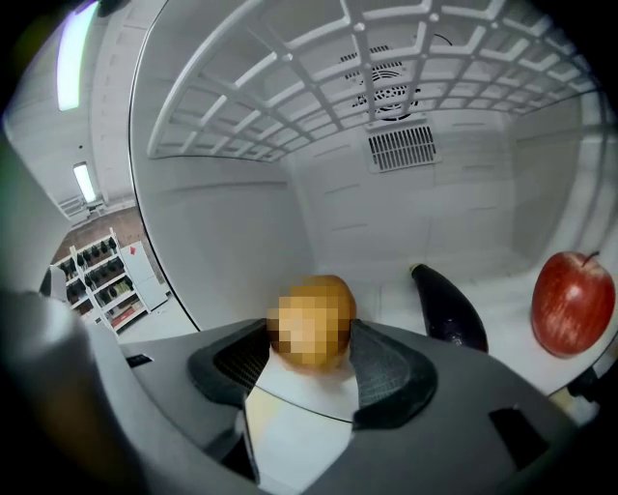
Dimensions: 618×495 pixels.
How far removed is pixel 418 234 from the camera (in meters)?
0.174

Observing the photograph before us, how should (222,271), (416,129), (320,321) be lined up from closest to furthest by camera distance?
(320,321)
(222,271)
(416,129)

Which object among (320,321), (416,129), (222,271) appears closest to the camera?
(320,321)

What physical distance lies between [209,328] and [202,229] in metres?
0.081

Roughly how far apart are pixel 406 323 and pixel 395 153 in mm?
204

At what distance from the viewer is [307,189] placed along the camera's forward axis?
0.213 meters

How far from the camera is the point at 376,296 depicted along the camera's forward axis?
6.42 inches

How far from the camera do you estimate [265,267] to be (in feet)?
0.479

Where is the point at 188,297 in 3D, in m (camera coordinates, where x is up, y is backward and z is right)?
(-0.037, -0.090, -0.092)

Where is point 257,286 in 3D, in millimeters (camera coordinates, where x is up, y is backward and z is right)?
(-38, -136, -51)

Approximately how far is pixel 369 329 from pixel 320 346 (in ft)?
0.108

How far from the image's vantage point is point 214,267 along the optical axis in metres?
0.105

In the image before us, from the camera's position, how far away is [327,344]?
0.083m

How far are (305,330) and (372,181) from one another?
19.2cm

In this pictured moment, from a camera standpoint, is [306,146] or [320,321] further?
[306,146]

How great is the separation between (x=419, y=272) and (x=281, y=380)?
0.184 metres

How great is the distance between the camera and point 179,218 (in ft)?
0.279

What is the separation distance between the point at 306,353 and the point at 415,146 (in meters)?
0.254

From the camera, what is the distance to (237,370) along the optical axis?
0.056m

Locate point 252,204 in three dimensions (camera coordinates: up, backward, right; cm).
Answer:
(4.4, -13.9, -5.8)

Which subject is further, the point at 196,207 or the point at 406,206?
the point at 406,206

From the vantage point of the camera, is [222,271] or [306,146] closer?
[222,271]

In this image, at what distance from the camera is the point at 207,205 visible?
101 mm
